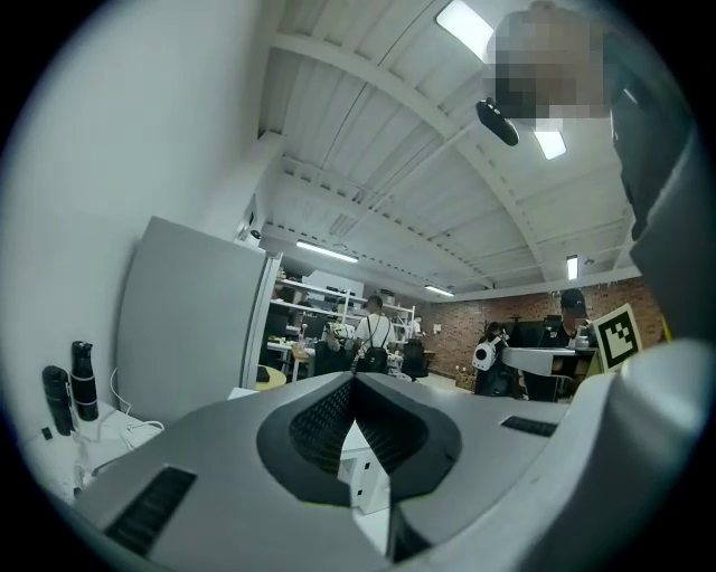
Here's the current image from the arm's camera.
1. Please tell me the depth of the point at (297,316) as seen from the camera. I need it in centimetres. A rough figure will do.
322 centimetres
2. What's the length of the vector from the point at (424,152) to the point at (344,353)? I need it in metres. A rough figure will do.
2.33 metres
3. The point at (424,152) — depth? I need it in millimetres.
1352 millimetres
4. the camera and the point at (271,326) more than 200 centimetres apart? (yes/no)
yes
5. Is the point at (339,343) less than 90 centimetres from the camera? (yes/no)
no
